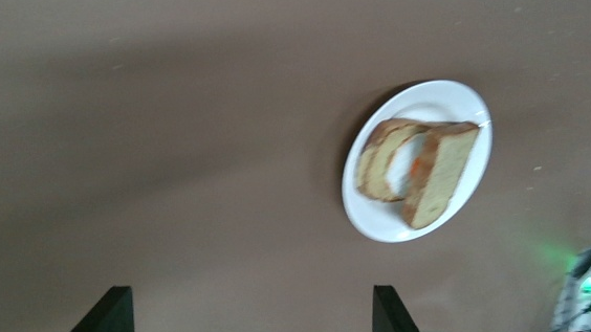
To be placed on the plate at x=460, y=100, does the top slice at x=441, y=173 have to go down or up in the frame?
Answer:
up
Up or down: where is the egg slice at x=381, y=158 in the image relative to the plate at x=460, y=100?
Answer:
down
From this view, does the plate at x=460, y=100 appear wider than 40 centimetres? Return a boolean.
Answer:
False
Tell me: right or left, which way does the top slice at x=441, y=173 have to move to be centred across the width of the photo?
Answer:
left
